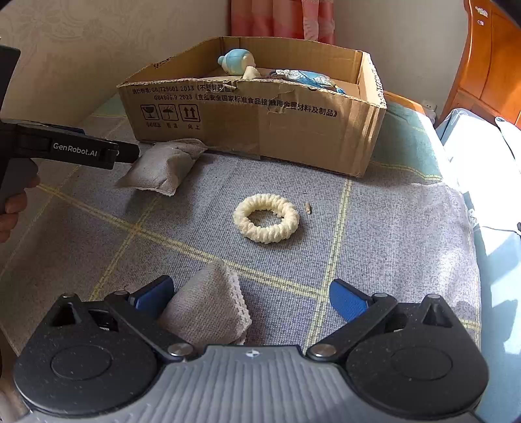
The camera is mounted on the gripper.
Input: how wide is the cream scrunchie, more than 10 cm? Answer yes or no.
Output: No
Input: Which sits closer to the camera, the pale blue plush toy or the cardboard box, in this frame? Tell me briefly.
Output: The cardboard box is the nearer one.
